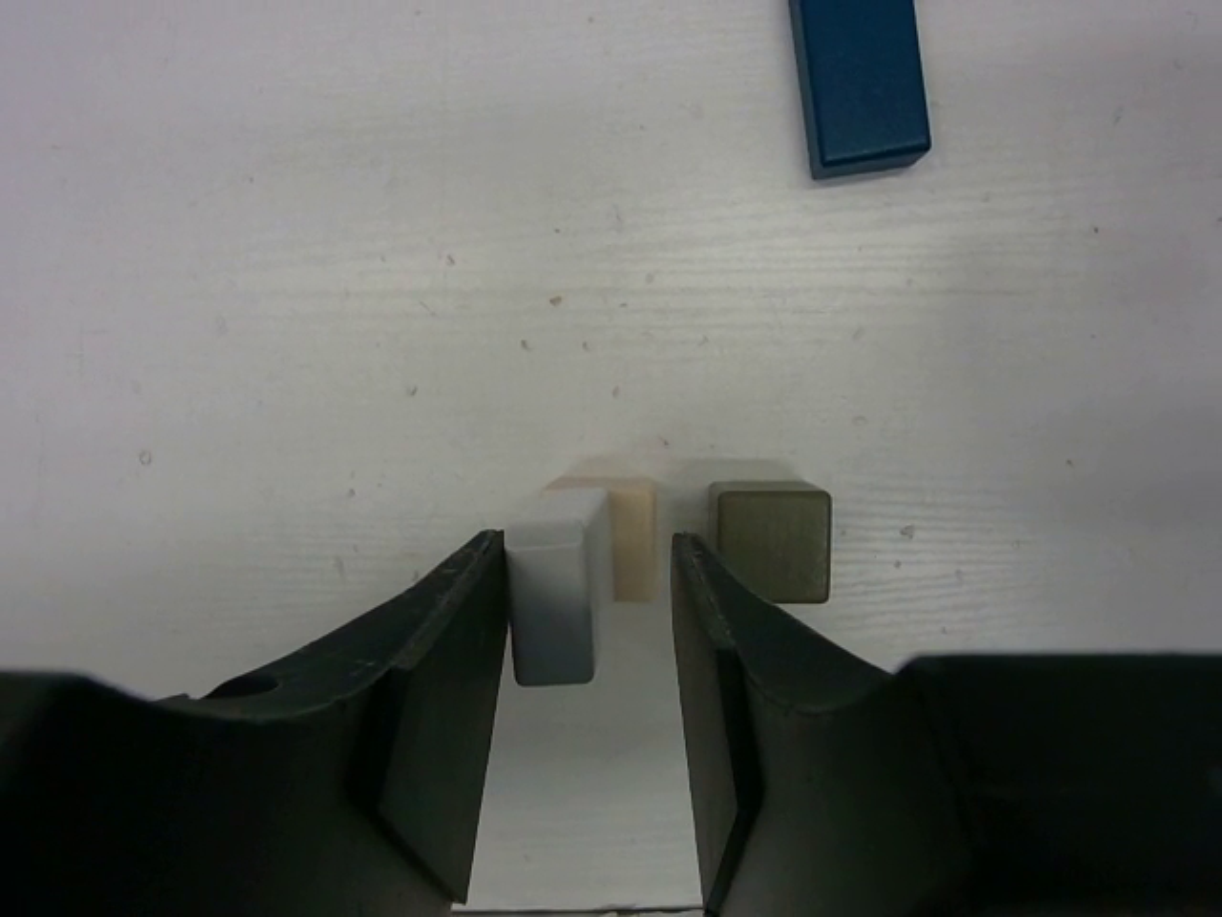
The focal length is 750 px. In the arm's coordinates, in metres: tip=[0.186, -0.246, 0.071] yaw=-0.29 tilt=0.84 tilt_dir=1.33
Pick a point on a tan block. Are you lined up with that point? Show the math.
Tan block: at (632, 535)
Where the gripper would land, going straight down: (582, 587)
Error right in the picture ≈ 0.009 m
Error up in the picture ≈ 0.006 m
Picture right, in the arm's axes = (cos(yaw), sin(yaw)) = (cos(-0.29), sin(-0.29)) = (0.958, -0.286)
Picture up, in the arm's axes = (-sin(yaw), cos(yaw)) = (0.286, 0.958)
Move = error right × picture right + error up × picture up = 0.009 × (0.958, -0.286) + 0.006 × (0.286, 0.958) = (0.010, 0.003) m
Target = tip + move = (0.186, -0.246) + (0.010, 0.003) = (0.196, -0.243) m
Length of the move = √(0.010² + 0.003²) = 0.010 m
Lined up (within 0.02 m)? 0.010 < 0.02, so yes
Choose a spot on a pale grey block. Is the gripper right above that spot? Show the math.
Pale grey block: at (552, 610)
Where the gripper would land, going straight down: (582, 587)
Error right in the picture ≈ -0.004 m
Error up in the picture ≈ -0.001 m
Picture right, in the arm's axes = (cos(yaw), sin(yaw)) = (cos(-0.29), sin(-0.29)) = (0.958, -0.286)
Picture up, in the arm's axes = (-sin(yaw), cos(yaw)) = (0.286, 0.958)
Move = error right × picture right + error up × picture up = -0.004 × (0.958, -0.286) + (-0.001) × (0.286, 0.958) = (-0.004, 0.000) m
Target = tip + move = (0.186, -0.246) + (-0.004, 0.000) = (0.182, -0.246) m
Length of the move = √((-0.004)² + 0.000²) = 0.004 m
Lined up (within 0.02 m)? 0.004 < 0.02, so yes
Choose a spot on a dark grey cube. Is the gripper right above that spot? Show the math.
Dark grey cube: at (770, 543)
Where the gripper would land, going straight down: (582, 587)
Error right in the picture ≈ 0.044 m
Error up in the picture ≈ 0.005 m
Picture right, in the arm's axes = (cos(yaw), sin(yaw)) = (cos(-0.29), sin(-0.29)) = (0.958, -0.286)
Picture up, in the arm's axes = (-sin(yaw), cos(yaw)) = (0.286, 0.958)
Move = error right × picture right + error up × picture up = 0.044 × (0.958, -0.286) + 0.005 × (0.286, 0.958) = (0.044, -0.008) m
Target = tip + move = (0.186, -0.246) + (0.044, -0.008) = (0.230, -0.254) m
Length of the move = √(0.044² + (-0.008)²) = 0.045 m
Lined up (within 0.02 m)? 0.045 ≥ 0.02, so no
